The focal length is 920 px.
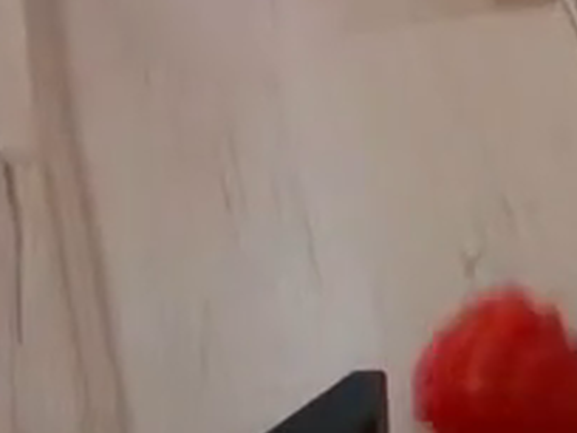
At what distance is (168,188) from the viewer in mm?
144

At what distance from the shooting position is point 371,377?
0.104 m

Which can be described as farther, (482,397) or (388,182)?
(388,182)

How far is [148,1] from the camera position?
16.0cm

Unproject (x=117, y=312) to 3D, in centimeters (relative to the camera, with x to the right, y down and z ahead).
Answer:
(-2.3, 1.4, 13.6)

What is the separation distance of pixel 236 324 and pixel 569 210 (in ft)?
0.173

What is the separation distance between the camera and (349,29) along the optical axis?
6.09 inches

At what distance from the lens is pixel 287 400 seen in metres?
0.128

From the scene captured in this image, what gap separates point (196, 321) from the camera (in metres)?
0.134

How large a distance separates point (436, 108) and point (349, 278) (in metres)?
0.032

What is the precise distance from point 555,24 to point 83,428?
9.7 centimetres

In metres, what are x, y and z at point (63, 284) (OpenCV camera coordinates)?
(-0.031, 0.010, 0.138)

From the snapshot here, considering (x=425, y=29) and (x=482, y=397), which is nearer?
(x=482, y=397)

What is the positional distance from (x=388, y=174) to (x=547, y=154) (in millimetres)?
25

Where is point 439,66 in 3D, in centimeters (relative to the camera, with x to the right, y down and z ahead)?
(2.5, -2.5, 15.0)

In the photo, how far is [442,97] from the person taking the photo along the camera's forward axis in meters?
0.148

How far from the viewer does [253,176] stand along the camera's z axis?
0.144 meters

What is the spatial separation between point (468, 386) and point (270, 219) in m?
0.041

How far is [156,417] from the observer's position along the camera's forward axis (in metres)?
0.129

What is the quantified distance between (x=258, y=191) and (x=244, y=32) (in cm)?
2.9
